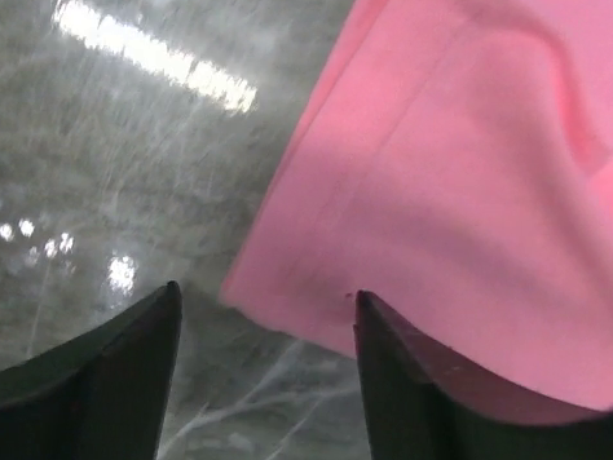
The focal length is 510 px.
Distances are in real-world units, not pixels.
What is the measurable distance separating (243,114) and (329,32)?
3.5cm

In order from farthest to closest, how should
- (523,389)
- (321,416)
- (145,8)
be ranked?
1. (321,416)
2. (145,8)
3. (523,389)

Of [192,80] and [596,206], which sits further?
[596,206]

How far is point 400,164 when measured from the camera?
0.16m

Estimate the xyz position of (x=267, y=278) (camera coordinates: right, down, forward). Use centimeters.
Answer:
(-1.3, 1.6, 16.2)

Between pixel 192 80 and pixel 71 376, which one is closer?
pixel 71 376

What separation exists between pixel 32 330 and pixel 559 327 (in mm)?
176

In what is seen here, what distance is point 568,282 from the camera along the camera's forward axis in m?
0.18

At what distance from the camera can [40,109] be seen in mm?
145

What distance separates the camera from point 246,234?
159mm

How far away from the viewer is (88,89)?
14.6 centimetres

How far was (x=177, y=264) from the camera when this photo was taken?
0.16 meters

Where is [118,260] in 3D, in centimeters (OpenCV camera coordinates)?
(-5.8, 0.9, 15.5)

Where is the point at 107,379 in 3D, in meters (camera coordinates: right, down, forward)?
(-0.040, 0.030, 0.099)

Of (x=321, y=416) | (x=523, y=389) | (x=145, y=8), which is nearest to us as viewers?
(x=523, y=389)

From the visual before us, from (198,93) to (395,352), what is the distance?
0.09 m

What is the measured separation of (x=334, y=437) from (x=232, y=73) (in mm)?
125

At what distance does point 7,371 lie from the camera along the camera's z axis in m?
0.08

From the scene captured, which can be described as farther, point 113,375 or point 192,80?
point 192,80

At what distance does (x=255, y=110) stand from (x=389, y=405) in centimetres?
9.2

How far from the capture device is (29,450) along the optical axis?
0.07 m

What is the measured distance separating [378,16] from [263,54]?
37 millimetres

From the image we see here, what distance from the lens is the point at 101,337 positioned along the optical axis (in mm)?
102
